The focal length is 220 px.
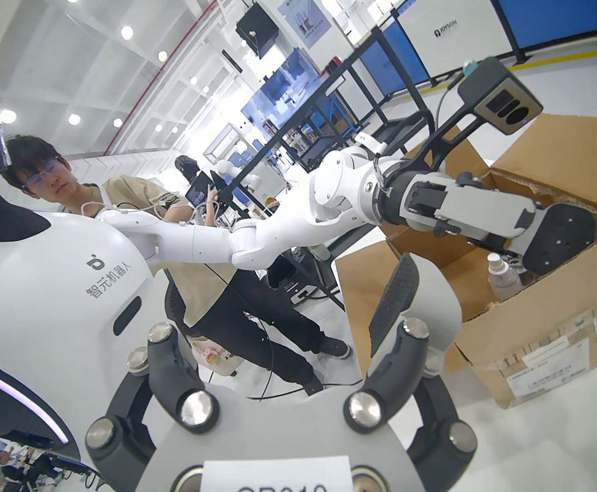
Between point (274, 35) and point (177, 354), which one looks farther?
point (274, 35)

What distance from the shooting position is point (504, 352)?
238 mm

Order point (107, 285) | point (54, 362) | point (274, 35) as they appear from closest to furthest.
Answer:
point (54, 362) → point (107, 285) → point (274, 35)

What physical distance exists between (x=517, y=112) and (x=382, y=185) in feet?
0.41

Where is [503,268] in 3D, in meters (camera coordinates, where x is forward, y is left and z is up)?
(0.320, -0.307, -0.029)

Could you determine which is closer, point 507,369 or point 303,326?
point 507,369

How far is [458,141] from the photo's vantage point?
22.1 cm

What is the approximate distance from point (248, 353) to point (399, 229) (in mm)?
931

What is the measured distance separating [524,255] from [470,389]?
11.93 inches

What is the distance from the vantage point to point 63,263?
0.26m

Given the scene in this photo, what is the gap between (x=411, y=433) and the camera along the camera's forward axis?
37.8 cm

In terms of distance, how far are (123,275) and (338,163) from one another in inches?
13.46

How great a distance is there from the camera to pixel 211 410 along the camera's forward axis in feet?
0.18

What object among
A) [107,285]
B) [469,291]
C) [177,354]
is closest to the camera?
[177,354]

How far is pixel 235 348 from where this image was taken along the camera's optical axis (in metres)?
1.07

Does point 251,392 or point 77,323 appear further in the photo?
point 251,392

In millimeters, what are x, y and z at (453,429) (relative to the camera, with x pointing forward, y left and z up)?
(67, -49, -57)

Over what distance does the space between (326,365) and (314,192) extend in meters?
1.32

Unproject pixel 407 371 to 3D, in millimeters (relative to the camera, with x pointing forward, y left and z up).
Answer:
(67, -33, -37)

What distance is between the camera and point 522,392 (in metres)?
0.27

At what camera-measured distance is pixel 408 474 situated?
5.2 centimetres

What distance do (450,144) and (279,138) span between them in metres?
0.70

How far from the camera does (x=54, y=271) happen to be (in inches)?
9.75
